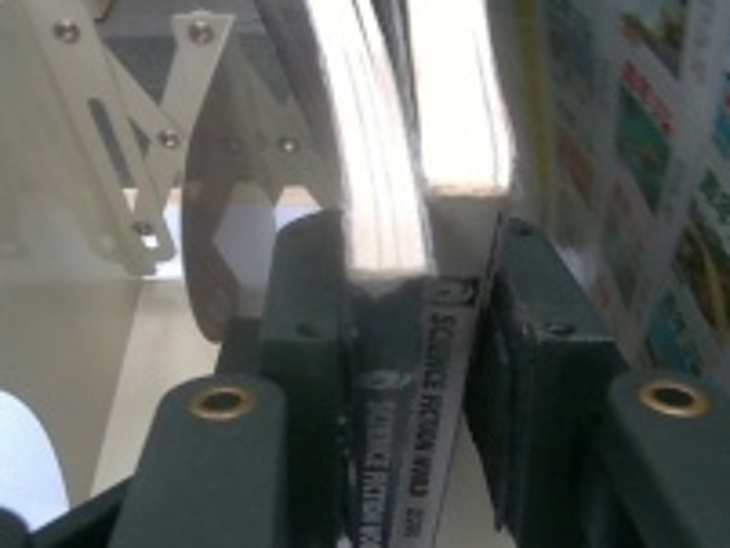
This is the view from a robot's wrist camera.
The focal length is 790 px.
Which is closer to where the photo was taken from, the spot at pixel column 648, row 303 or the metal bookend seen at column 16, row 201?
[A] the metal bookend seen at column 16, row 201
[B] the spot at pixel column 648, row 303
[B]
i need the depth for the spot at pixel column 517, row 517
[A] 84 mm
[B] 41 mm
[A]
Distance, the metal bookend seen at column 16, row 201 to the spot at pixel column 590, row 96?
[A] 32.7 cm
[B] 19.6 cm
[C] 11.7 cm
[B]
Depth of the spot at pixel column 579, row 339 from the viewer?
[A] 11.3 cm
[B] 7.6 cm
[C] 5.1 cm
[B]
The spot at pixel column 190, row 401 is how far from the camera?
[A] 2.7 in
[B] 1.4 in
[A]
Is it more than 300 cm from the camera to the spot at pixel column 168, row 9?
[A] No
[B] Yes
[A]
